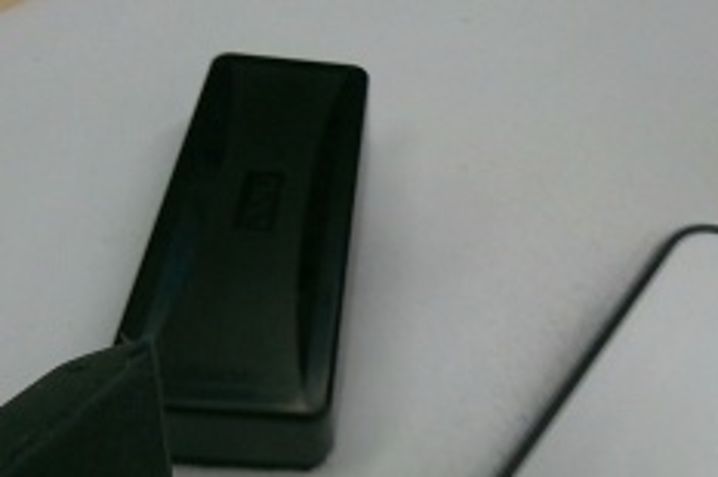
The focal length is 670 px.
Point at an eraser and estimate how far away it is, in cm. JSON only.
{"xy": [248, 260], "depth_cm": 16.2}
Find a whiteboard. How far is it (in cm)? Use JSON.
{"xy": [704, 460], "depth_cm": 17.3}
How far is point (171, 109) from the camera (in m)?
0.233
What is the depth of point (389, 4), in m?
0.285
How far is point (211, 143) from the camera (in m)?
0.184
